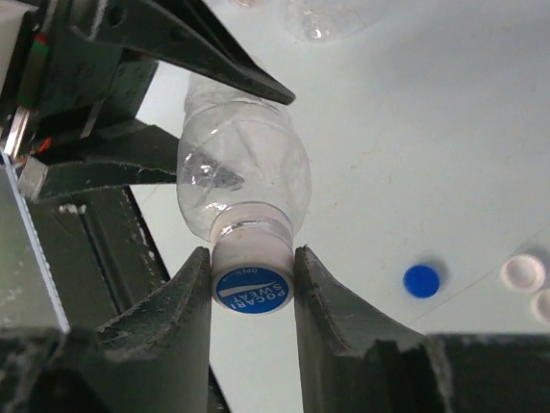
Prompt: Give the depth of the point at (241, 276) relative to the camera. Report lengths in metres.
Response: 0.130 m

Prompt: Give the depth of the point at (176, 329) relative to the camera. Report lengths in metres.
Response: 0.077 m

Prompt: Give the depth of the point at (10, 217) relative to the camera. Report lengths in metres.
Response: 0.475 m

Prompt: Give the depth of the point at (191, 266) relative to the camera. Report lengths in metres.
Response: 0.120 m

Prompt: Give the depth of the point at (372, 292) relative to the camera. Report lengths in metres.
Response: 0.391 m

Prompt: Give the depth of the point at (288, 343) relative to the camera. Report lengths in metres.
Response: 0.396 m

